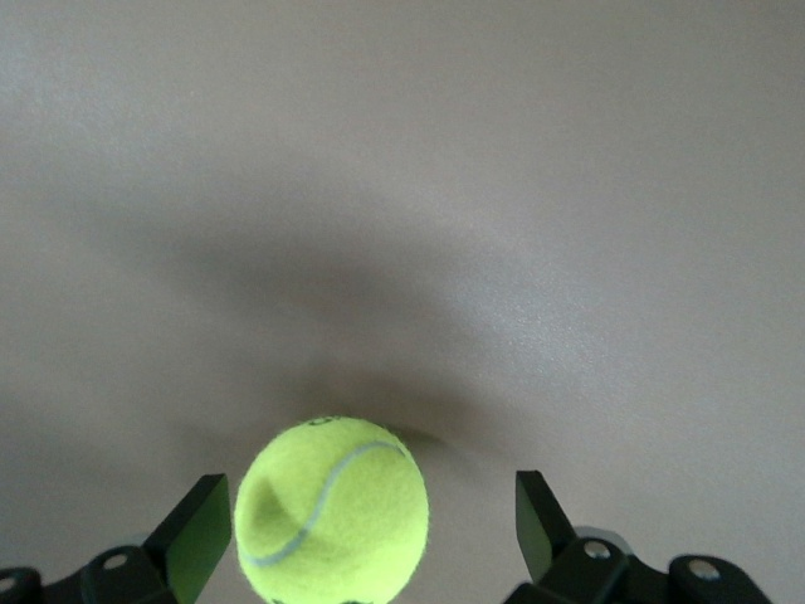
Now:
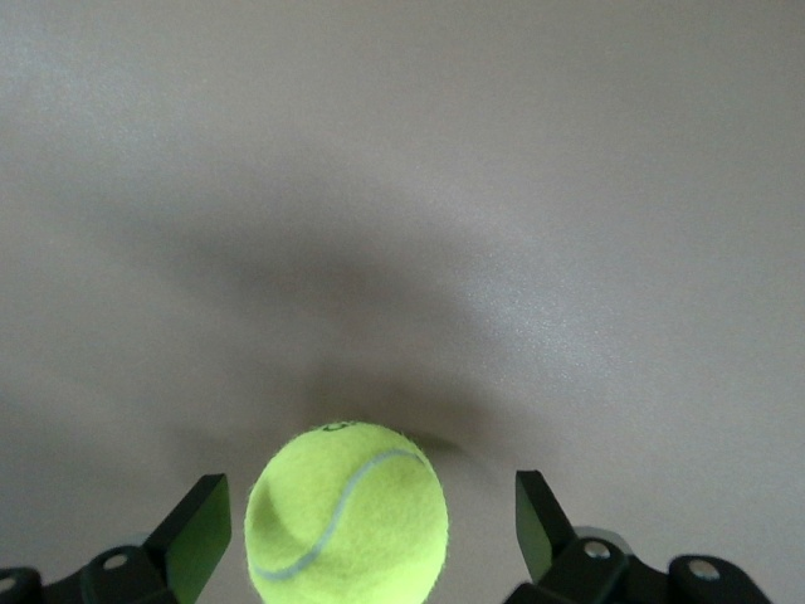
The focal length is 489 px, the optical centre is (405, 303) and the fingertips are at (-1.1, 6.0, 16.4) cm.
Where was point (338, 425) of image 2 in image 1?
[323, 420]
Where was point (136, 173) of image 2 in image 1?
[126, 181]
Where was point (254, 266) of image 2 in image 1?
[243, 269]
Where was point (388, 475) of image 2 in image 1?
[370, 465]
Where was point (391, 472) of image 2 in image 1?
[372, 462]
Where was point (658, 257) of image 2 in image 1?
[628, 255]
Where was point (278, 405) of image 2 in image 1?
[268, 402]
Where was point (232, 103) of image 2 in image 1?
[218, 114]
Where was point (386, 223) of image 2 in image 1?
[368, 227]
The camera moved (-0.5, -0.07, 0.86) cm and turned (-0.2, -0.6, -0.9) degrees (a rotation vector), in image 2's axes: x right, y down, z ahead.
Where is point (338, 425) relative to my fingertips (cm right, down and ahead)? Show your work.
In image 1: (323, 420)
Lens distortion: small
Without the rotation = (323, 420) rotated by (0.2, 0.6, 0.9) degrees = (327, 417)
Disparity in x = 327 − 338 = -11 px
Pixels from centre = 327 − 405 = -78 px
Depth = (focal length × move right − pixels from centre × move ahead) / disparity = (489 × (-0.5) − (-78) × 0.86) / (-11) = (-244.5 − (-67.08)) / (-11) = -177.42 / (-11) = 16.1 cm
Right of the camera = (x − centre x) × depth / focal length = (338 − 405) × 16.1 / 489 = -2.2 cm
Down from the camera = (y − centre y) × depth / focal length = (425 − 303) × 16.1 / 489 = 4.0 cm
Offset = (right, down, depth) − fingertips = (-2.2, 4.0, 16.1) − (-1.1, 6.0, 16.4) = (-1.1, -2.0, -0.3) cm
If I closed now, would that point be between the fingertips? no
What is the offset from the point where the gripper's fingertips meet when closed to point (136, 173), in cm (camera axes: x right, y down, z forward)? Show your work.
In image 1: (126, 181)
Lens distortion: small
Without the rotation = (126, 181) rotated by (0.2, 0.6, 0.9) degrees = (134, 176)
Disparity in y = 176 − 173 = 3 px, too small to triangulate
Depth ≈ 18.4 cm
Right of the camera ≈ -10.3 cm
Down from the camera ≈ -5.0 cm
Offset = (right, down, depth) − fingertips = (-10.3, -5.0, 18.4) − (-1.1, 6.0, 16.4) = (-9.2, -11.0, 2.0) cm
If I closed now, would that point be between the fingertips? no
